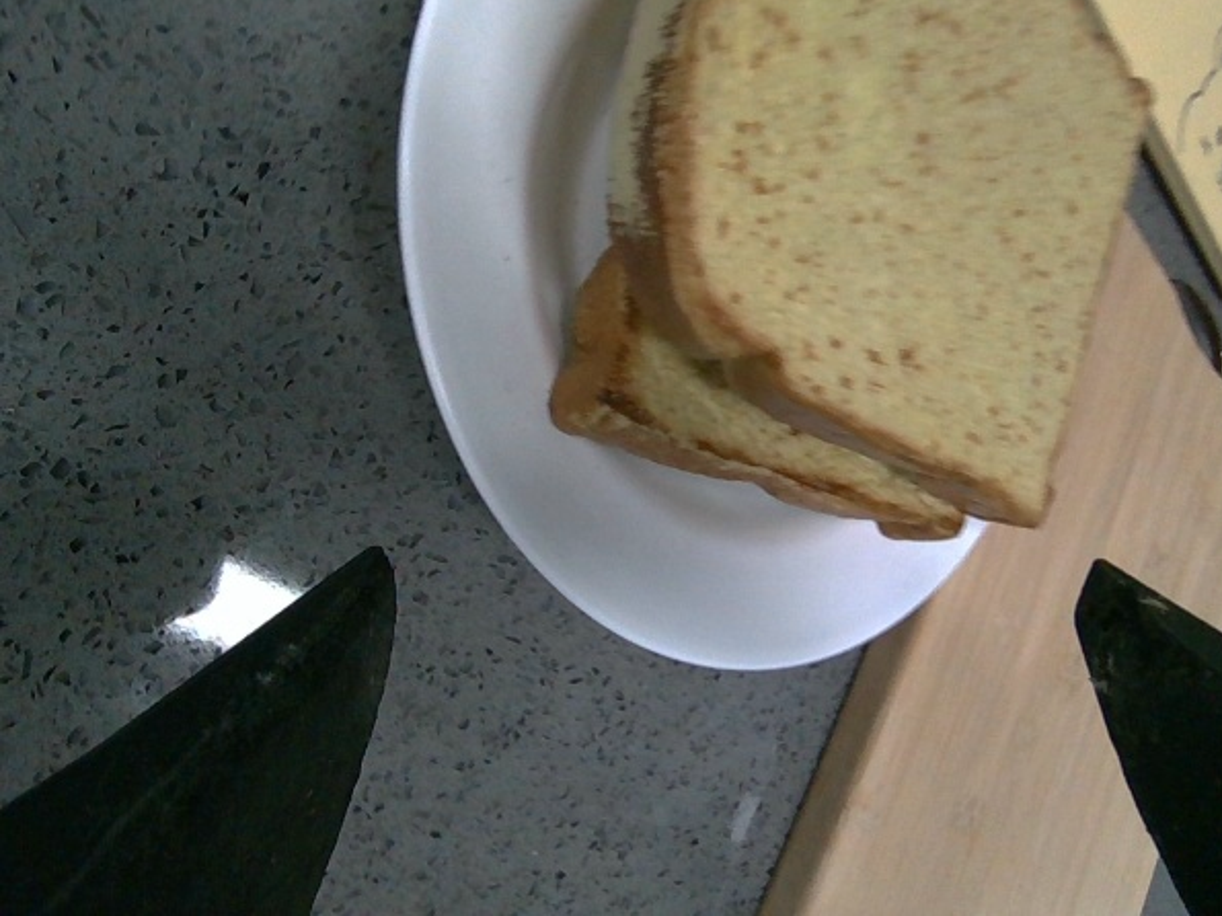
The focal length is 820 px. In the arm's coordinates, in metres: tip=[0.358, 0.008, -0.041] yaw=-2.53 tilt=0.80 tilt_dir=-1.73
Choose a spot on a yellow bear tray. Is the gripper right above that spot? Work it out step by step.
Yellow bear tray: at (1206, 11)
Going straight down, the gripper lands at: (533, 539)
Gap right in the image ≈ 0.332 m
Gap up in the image ≈ 0.213 m
Image right, in the arm's axes = (cos(yaw), sin(yaw)) = (cos(-2.53), sin(-2.53)) = (-0.819, -0.574)
Image up, in the arm's axes = (-sin(yaw), cos(yaw)) = (0.574, -0.819)
Move = gap right × image right + gap up × image up = 0.332 × (-0.819, -0.574) + 0.213 × (0.574, -0.819) = (-0.150, -0.365) m
Goal = tip + move = (0.358, 0.008) + (-0.150, -0.365) = (0.208, -0.357) m
Distance to move = √((-0.150)² + (-0.365)²) = 0.395 m
Lined up (within 0.02 m)? 0.395 ≥ 0.02, so no
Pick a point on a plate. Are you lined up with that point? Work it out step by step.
Plate: at (705, 571)
Going straight down, the gripper lands at: (533, 539)
Gap right in the image ≈ 0.046 m
Gap up in the image ≈ -0.011 m
Image right, in the arm's axes = (cos(yaw), sin(yaw)) = (cos(-2.53), sin(-2.53)) = (-0.819, -0.574)
Image up, in the arm's axes = (-sin(yaw), cos(yaw)) = (0.574, -0.819)
Move = gap right × image right + gap up × image up = 0.046 × (-0.819, -0.574) + (-0.011) × (0.574, -0.819) = (-0.044, -0.017) m
Goal = tip + move = (0.358, 0.008) + (-0.044, -0.017) = (0.314, -0.009) m
Distance to move = √((-0.044)² + (-0.017)²) = 0.047 m
Lined up (within 0.02 m)? 0.047 ≥ 0.02, so no
